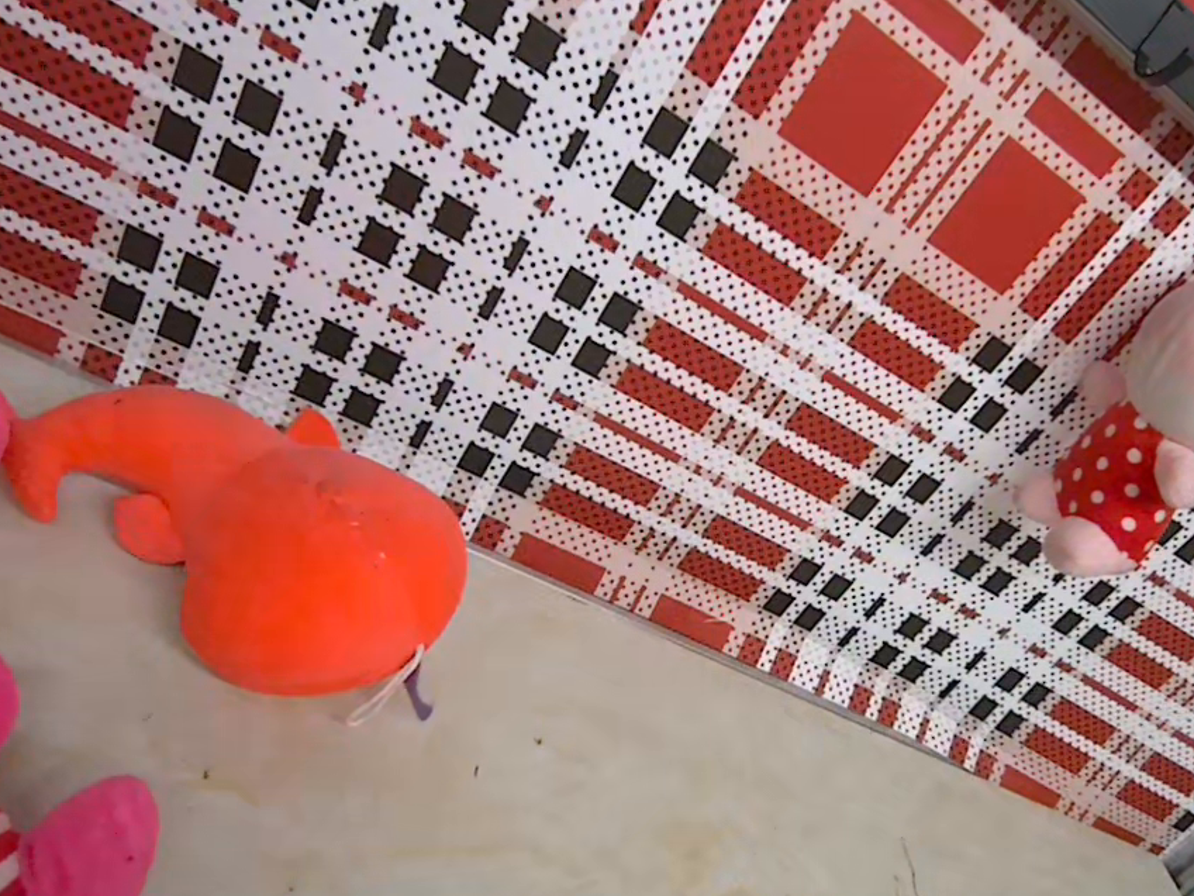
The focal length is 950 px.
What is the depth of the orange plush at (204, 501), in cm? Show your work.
Physical size ≈ 20.1 cm
Opposite edges: (65, 404), (423, 653)
Size in pixels = √((423 - 65)² + (653 - 404)²) = 436 px
Distance from the camera = focal length × physical size / size in pixels = 950 × 20.1 / 436 = 43.8 cm
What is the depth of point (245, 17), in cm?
47.6
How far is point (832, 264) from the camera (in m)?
0.58
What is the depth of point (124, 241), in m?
0.53
